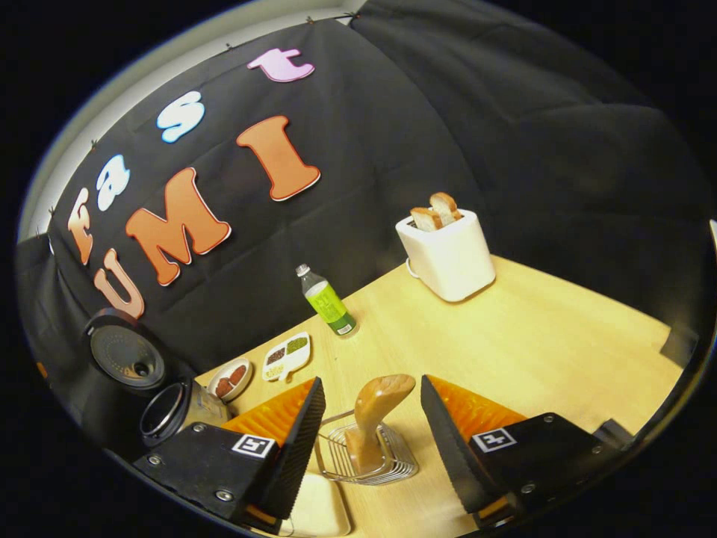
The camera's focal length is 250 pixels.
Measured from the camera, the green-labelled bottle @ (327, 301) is 48.0cm away.
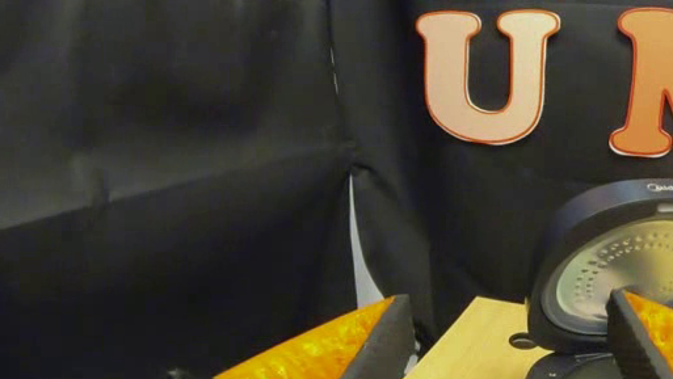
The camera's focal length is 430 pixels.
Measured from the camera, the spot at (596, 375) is 38.4cm away.
